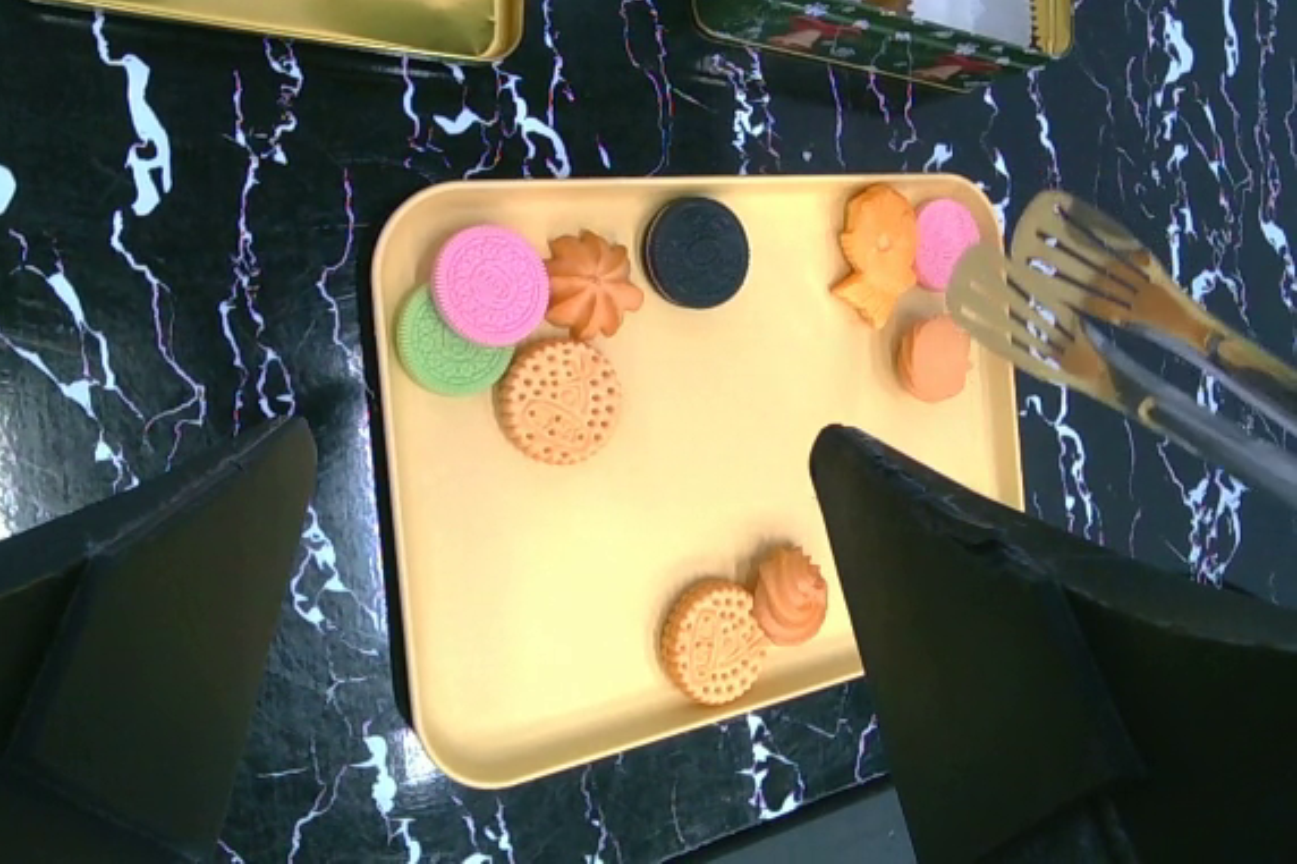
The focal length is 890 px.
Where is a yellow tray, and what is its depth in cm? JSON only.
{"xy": [543, 574], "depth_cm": 33.9}
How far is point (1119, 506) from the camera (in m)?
0.482
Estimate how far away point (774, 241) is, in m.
0.387
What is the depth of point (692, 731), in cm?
36.8
